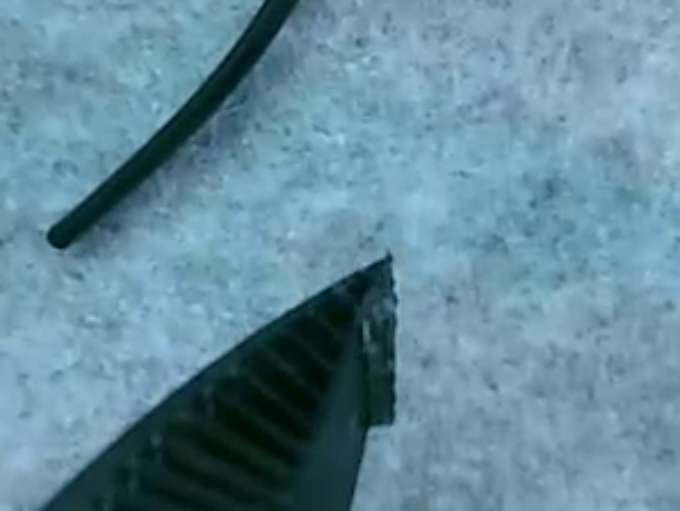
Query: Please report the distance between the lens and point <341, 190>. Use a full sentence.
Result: The photo places point <341, 190> at a depth of 5.2 inches.
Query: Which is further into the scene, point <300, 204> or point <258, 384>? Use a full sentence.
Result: Ranking point <300, 204> and point <258, 384> by depth, the farther comes out as point <300, 204>.
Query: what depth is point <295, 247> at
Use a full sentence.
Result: Point <295, 247> is at a depth of 5.3 inches.
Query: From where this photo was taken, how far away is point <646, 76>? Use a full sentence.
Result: The range from the camera to point <646, 76> is 4.8 inches.
